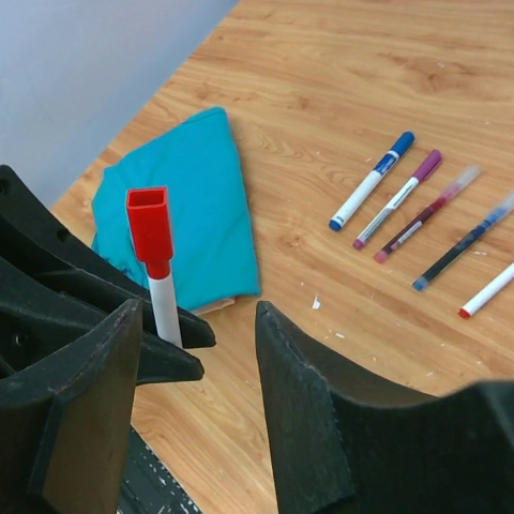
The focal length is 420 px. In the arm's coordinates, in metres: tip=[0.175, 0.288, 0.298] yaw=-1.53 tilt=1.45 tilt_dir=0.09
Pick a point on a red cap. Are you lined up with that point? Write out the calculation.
Red cap: at (146, 203)
Spot straight below the gripper: (322, 437)
Gap right in the image ≈ 0.002 m
Gap up in the image ≈ 0.022 m
Image right, in the arm's axes = (cos(yaw), sin(yaw)) = (cos(-1.53), sin(-1.53)) = (0.041, -0.999)
Image up, in the arm's axes = (-sin(yaw), cos(yaw)) = (0.999, 0.041)
Move = gap right × image right + gap up × image up = 0.002 × (0.041, -0.999) + 0.022 × (0.999, 0.041) = (0.022, -0.001) m
Target = tip + move = (0.175, 0.288) + (0.022, -0.001) = (0.197, 0.287) m
Length of the move = √(0.022² + (-0.001)²) = 0.022 m
Lined up (within 0.02 m)? 0.022 ≥ 0.02, so no
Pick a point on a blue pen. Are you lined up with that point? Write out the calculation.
Blue pen: at (405, 141)
Spot straight below the gripper: (322, 437)
Gap right in the image ≈ 0.141 m
Gap up in the image ≈ 0.297 m
Image right, in the arm's axes = (cos(yaw), sin(yaw)) = (cos(-1.53), sin(-1.53)) = (0.041, -0.999)
Image up, in the arm's axes = (-sin(yaw), cos(yaw)) = (0.999, 0.041)
Move = gap right × image right + gap up × image up = 0.141 × (0.041, -0.999) + 0.297 × (0.999, 0.041) = (0.302, -0.129) m
Target = tip + move = (0.175, 0.288) + (0.302, -0.129) = (0.477, 0.159) m
Length of the move = √(0.302² + (-0.129)²) = 0.328 m
Lined up (within 0.02 m)? 0.328 ≥ 0.02, so no
